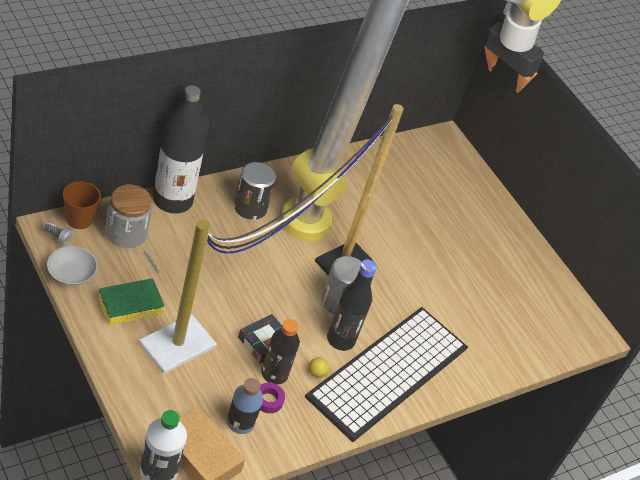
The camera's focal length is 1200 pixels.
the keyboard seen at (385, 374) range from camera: 2.37 meters.
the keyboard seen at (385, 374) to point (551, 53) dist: 2.71 meters.
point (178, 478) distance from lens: 2.13 meters.
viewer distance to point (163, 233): 2.50 meters.
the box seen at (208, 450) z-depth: 2.13 meters.
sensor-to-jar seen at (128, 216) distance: 2.38 meters.
